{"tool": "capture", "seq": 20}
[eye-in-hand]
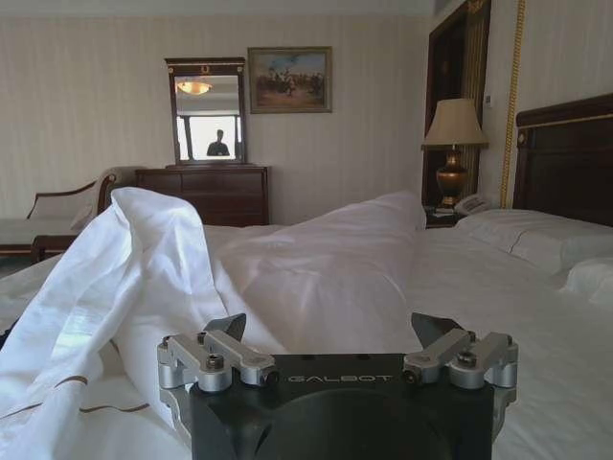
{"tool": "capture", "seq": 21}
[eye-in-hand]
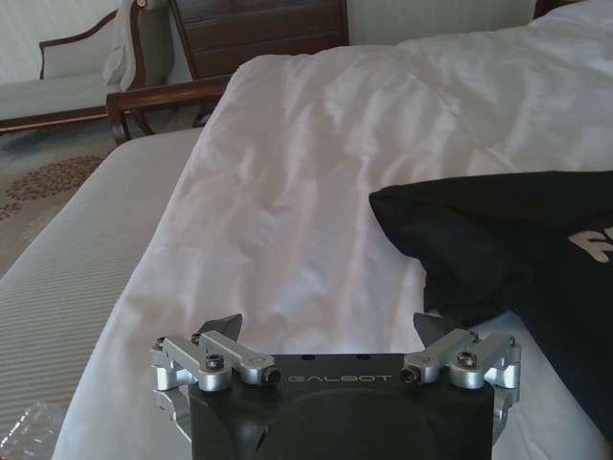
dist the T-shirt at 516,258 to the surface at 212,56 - 9.2 feet
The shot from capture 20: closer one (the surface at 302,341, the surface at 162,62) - the surface at 302,341
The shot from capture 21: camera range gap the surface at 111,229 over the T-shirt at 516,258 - 1.9 feet
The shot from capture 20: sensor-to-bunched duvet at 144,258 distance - 1.9 feet
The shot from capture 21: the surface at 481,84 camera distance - 2.6 feet
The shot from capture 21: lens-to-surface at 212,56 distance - 8.6 feet
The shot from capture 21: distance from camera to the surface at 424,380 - 0.4 feet
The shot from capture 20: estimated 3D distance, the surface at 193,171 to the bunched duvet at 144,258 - 9.6 feet
